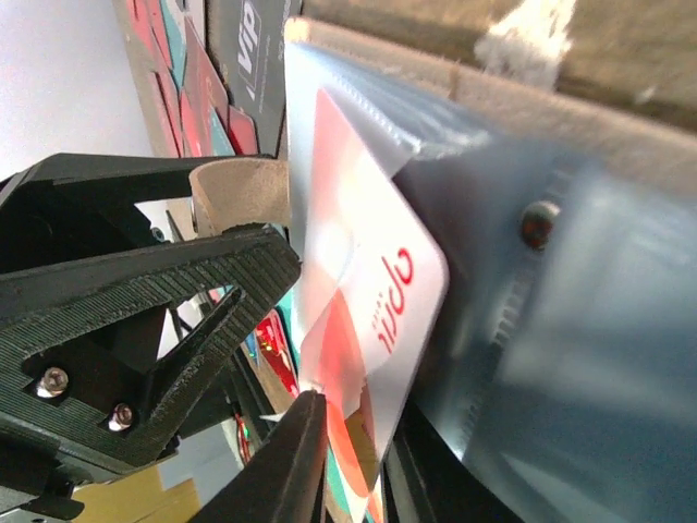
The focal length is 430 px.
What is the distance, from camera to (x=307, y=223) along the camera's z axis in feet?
0.33

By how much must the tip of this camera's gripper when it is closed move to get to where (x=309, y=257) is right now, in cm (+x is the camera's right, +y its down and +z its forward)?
(-1.0, -3.5, 0.9)

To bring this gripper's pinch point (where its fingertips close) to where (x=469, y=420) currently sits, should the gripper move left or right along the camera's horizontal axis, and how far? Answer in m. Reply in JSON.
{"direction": "right", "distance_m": 0.022}

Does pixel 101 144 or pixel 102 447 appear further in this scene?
pixel 101 144

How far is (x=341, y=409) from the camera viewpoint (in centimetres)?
9.5

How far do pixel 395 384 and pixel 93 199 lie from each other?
11.3 centimetres

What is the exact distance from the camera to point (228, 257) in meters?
0.10

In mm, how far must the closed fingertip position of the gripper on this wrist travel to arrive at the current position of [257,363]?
226

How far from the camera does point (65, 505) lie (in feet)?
0.39

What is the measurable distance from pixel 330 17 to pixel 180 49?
162mm

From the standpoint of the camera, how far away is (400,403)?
0.07m

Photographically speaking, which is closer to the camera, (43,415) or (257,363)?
(43,415)

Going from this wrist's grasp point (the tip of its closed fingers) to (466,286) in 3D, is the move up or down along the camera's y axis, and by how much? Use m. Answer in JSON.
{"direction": "up", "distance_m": 0.031}

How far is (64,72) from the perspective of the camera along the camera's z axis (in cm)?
47.5

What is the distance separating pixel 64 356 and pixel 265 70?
96 mm

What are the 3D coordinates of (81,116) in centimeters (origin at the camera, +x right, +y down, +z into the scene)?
(-31.8, -17.4, 50.4)

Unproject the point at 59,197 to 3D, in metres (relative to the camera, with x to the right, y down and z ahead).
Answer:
(-0.088, -0.019, 0.129)

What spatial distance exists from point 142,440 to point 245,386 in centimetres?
27.0

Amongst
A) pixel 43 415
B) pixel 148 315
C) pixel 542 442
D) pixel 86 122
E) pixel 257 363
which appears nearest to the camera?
pixel 542 442

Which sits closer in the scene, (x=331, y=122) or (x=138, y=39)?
(x=331, y=122)

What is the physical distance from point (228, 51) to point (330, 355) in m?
0.12

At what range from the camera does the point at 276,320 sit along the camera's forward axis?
19.3cm

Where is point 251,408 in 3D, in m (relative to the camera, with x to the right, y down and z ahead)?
(-0.082, 0.126, 0.366)

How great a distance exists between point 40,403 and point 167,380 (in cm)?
2.9

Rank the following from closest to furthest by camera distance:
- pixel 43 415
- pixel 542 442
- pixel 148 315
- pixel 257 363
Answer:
1. pixel 542 442
2. pixel 43 415
3. pixel 148 315
4. pixel 257 363

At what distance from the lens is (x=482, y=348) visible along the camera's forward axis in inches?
2.67

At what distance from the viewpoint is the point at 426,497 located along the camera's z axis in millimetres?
56
